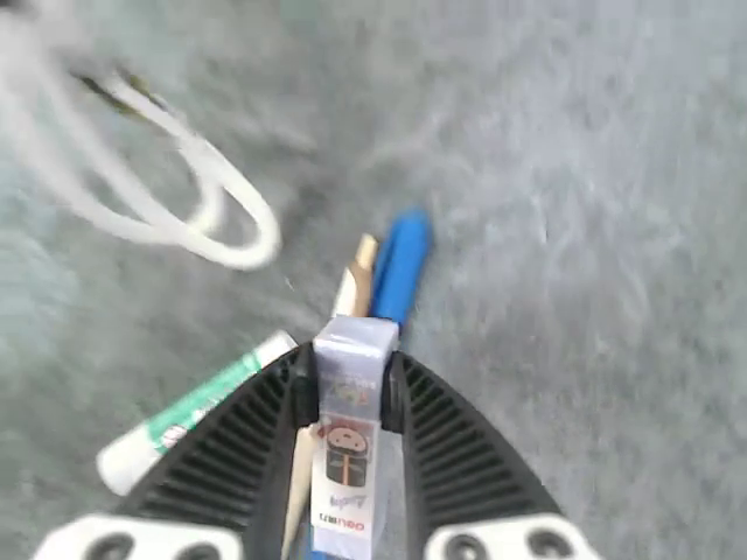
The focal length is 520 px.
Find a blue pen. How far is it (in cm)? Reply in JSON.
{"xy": [399, 266], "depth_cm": 20.4}
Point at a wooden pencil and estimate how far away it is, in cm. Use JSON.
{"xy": [360, 260], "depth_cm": 20.7}
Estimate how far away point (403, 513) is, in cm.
19.7
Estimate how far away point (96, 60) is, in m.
0.215
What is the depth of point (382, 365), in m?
0.119
